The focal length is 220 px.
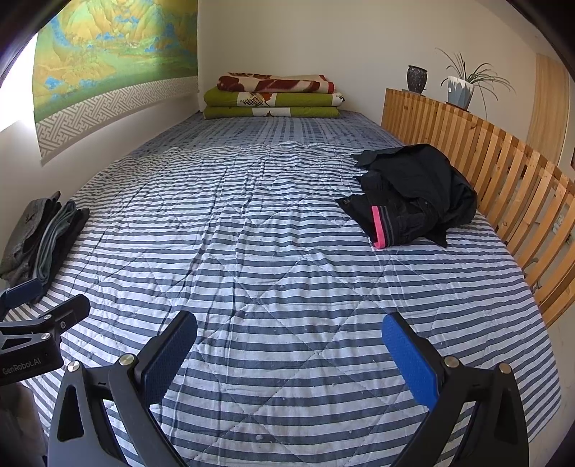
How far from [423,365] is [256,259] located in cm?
28.7

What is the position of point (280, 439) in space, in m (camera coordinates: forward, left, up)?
(0.158, 0.008, -0.184)

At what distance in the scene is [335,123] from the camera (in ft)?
3.59

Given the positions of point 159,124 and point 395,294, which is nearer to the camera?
point 395,294

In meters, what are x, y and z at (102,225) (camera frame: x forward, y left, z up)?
(0.404, 0.460, 0.061)

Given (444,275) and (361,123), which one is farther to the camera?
(361,123)

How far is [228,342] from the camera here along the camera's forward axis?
237 mm

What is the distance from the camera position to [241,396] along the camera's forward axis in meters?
0.19

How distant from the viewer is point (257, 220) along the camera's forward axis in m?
0.40

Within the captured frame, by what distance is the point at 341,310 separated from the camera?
268mm

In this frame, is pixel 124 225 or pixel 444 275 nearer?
pixel 444 275

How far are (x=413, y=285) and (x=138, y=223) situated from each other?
21.47 inches

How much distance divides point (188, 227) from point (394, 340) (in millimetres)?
390

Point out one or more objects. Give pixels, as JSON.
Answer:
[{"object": "wooden rail", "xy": [503, 180]}]

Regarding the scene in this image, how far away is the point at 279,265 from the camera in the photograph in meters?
0.32

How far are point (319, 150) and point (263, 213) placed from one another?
1.309 ft

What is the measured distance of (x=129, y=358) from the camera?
63mm

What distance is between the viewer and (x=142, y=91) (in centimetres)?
72.3
